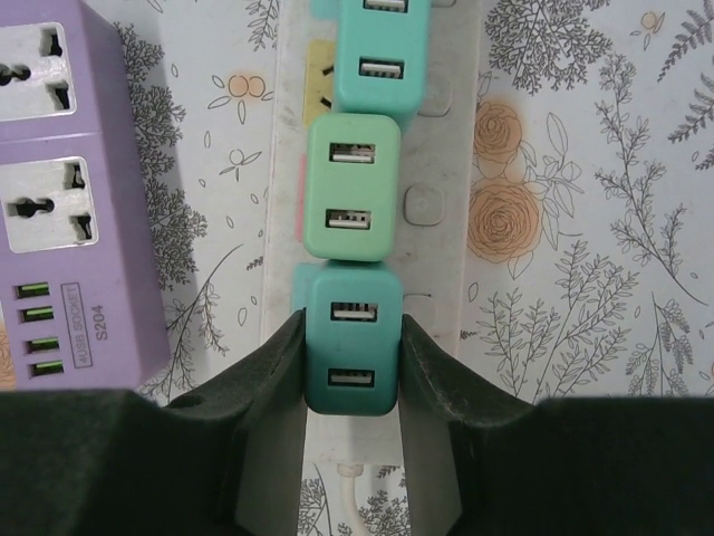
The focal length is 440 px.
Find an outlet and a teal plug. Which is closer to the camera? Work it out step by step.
Outlet: pixel (46, 195), depth ≈ 16.6 cm
Teal plug: pixel (383, 34), depth ≈ 12.0 cm
Compare the depths: 12.0 < 16.6
Closer to the camera: teal plug
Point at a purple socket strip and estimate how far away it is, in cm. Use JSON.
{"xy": [80, 295], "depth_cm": 17.0}
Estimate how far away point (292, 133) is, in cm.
16.7
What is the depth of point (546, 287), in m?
0.212
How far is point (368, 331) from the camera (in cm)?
12.1
